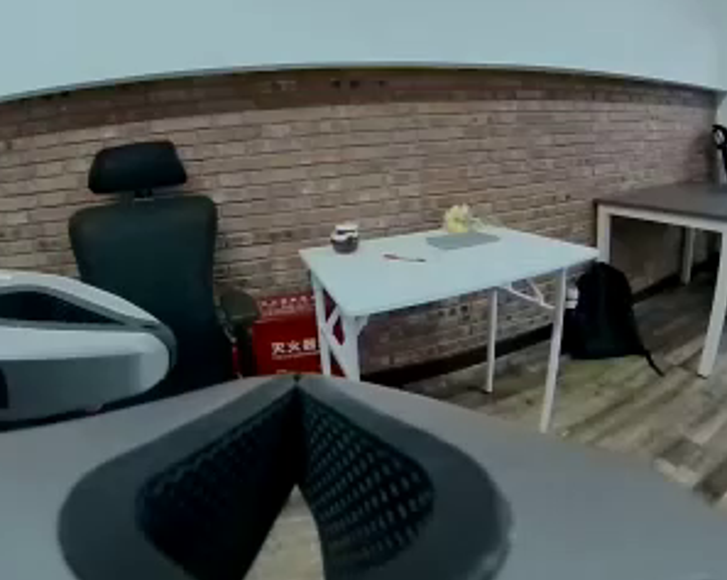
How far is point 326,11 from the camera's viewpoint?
108.3 cm

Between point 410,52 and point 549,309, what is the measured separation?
1.074 metres

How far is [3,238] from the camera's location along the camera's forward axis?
1065 millimetres

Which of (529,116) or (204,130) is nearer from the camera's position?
(204,130)

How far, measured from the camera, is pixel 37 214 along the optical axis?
1.088m

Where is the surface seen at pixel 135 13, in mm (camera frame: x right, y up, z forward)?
(-762, 911, 868)

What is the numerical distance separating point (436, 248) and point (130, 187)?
1.086 meters

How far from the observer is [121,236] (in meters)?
1.075

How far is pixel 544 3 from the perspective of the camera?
1.362 m

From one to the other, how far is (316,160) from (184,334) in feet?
2.677

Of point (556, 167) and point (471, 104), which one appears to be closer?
point (471, 104)

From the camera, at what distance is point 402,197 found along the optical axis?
155.0cm

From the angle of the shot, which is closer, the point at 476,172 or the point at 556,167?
the point at 476,172

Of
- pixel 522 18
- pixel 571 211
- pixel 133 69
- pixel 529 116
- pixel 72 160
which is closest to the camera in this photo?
pixel 133 69

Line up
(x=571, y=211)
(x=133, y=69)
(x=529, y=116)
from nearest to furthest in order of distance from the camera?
1. (x=133, y=69)
2. (x=529, y=116)
3. (x=571, y=211)

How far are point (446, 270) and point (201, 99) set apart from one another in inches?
41.79

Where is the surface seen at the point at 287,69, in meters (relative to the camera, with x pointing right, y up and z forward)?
(-0.279, 0.842, 1.231)

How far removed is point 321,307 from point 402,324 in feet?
1.777

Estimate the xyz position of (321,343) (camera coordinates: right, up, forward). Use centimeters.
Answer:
(-15.2, -20.3, 140.2)

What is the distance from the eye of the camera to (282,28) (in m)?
1.055

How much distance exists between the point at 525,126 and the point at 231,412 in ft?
6.403

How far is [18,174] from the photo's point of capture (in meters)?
1.013

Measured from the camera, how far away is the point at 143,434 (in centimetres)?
7.3
